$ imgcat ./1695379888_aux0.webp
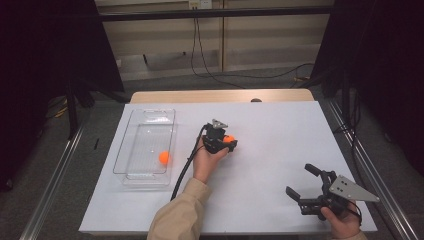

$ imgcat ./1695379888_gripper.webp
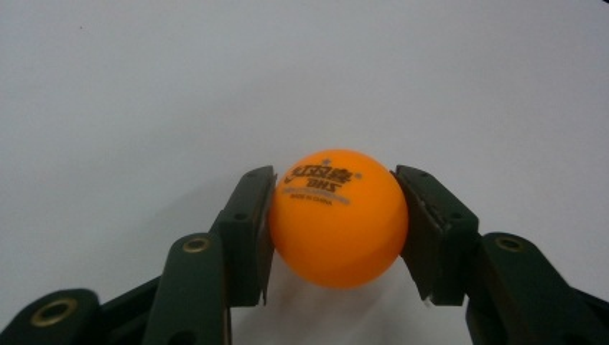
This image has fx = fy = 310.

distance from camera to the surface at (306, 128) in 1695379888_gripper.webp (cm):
15.5
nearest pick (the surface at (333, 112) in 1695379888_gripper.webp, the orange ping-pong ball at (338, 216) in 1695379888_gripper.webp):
orange ping-pong ball at (338, 216) in 1695379888_gripper.webp
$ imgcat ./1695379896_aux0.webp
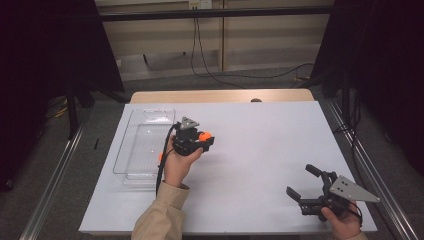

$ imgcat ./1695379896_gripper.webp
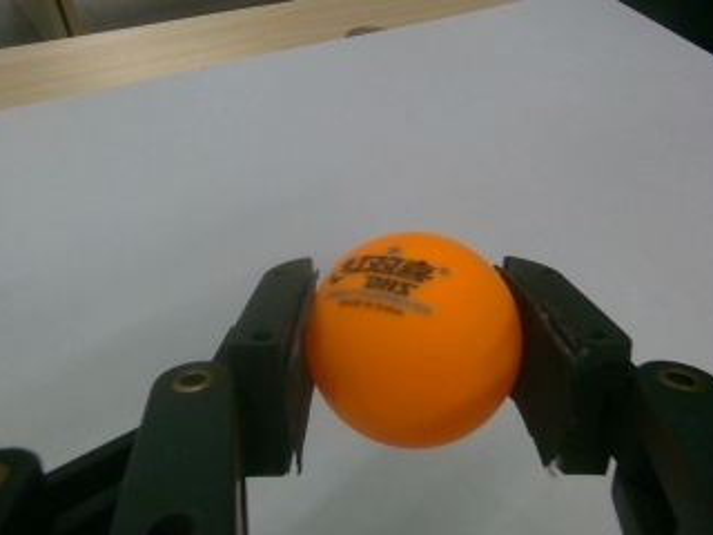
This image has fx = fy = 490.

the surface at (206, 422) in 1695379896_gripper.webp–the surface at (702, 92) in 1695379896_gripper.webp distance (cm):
45.1
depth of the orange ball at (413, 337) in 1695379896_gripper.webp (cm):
6.8
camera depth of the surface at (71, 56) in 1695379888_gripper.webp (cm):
15.6
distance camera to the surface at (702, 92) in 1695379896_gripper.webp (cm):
37.1
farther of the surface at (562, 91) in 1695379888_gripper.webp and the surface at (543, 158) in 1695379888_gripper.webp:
surface at (562, 91) in 1695379888_gripper.webp
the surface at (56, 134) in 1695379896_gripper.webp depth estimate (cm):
25.0
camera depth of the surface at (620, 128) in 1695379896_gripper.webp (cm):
32.4
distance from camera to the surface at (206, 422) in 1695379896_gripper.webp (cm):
6.2
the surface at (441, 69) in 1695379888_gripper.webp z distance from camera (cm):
19.9
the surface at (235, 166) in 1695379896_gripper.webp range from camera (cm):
25.3
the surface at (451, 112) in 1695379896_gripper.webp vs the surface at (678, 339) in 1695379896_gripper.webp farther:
surface at (451, 112) in 1695379896_gripper.webp
